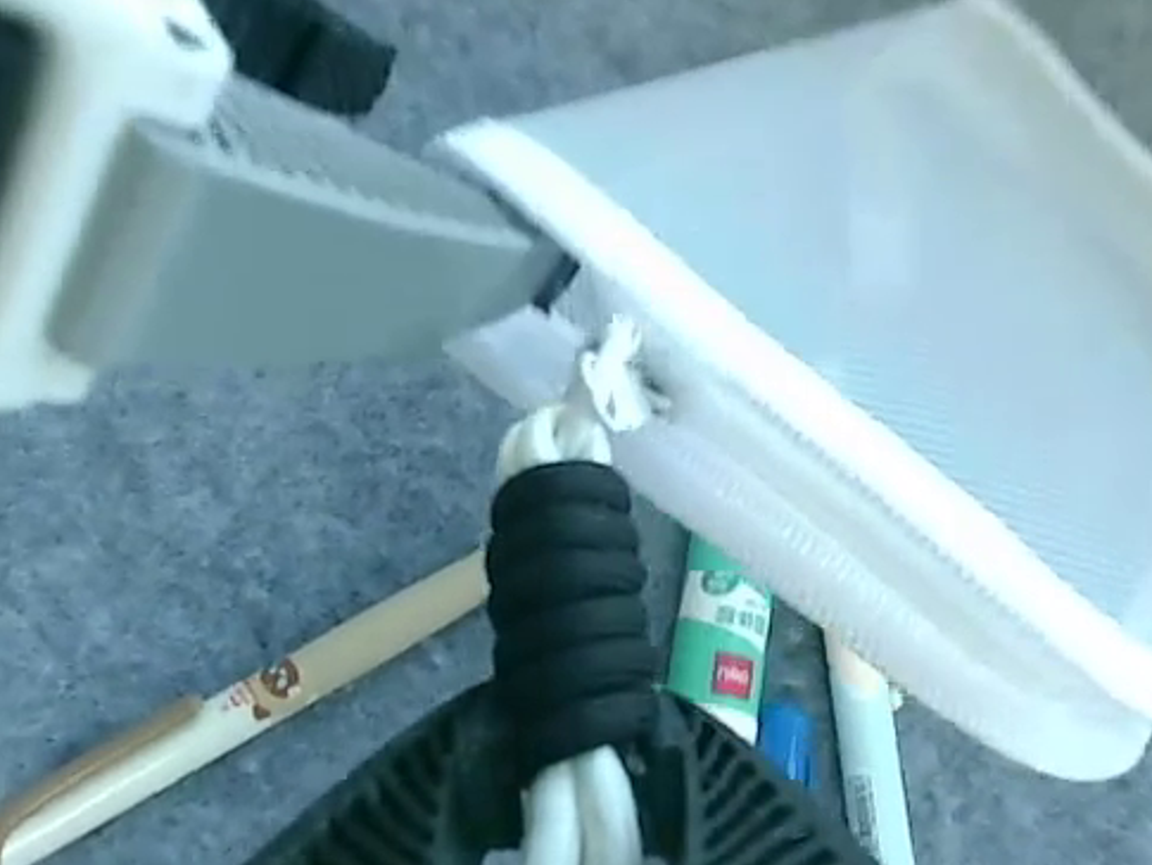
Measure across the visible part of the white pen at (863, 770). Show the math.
Physical size ≈ 1.2 cm
Opposite edges: (842, 773), (901, 766)
Apparent size = √((901 - 842)² + (773 - 766)²) = 59 px
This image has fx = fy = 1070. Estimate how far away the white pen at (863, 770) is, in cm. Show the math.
Depth = focal length · physical size / apparent size = 1070 · 1.2 / 59 = 21.8 cm
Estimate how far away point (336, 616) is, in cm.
22.6
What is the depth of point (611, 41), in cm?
29.5
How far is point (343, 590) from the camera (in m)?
0.228
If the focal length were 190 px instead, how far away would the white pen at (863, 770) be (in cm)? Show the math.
Depth = focal length · physical size / apparent size = 190 · 1.2 / 59 = 3.9 cm
